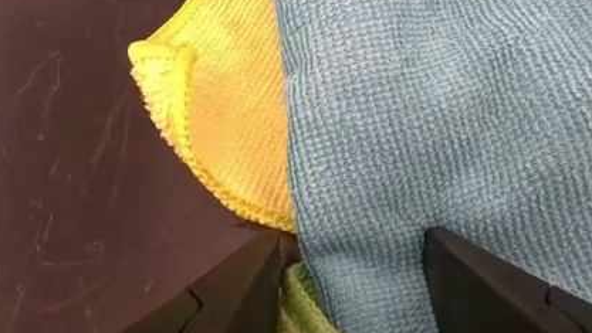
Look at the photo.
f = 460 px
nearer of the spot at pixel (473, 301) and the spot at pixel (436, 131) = spot at pixel (473, 301)
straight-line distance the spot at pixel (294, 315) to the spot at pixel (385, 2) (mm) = 77
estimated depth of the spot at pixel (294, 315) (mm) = 99
